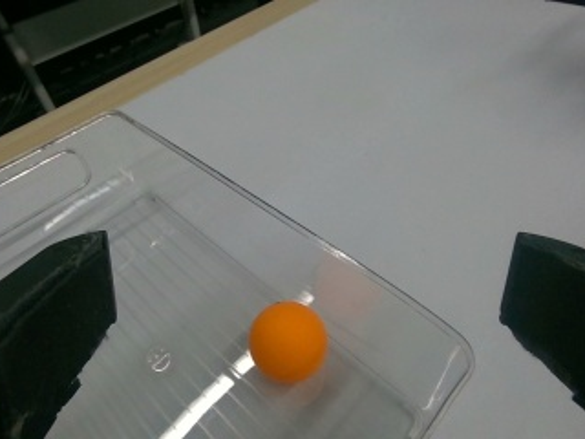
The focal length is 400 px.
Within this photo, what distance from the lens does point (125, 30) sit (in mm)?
1989

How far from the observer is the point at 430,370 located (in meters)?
0.222

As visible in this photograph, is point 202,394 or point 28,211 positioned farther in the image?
point 28,211

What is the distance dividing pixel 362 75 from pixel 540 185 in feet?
0.697

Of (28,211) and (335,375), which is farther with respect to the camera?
(28,211)

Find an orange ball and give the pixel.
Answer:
(289, 341)

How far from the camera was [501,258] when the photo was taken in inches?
10.61

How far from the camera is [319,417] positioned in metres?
0.206

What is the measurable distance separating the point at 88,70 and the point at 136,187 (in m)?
1.909

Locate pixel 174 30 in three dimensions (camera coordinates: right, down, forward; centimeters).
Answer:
(-64.3, -103.0, 212.1)

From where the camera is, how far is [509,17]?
0.509 metres

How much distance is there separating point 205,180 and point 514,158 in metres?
0.257

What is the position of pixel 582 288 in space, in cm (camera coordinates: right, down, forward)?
(5.1, 1.2, 7.3)

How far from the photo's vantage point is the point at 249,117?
39.5 cm

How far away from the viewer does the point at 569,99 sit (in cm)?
38.5

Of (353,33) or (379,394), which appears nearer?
(379,394)

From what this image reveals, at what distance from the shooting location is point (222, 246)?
0.285 m

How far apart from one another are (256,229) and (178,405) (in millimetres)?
130
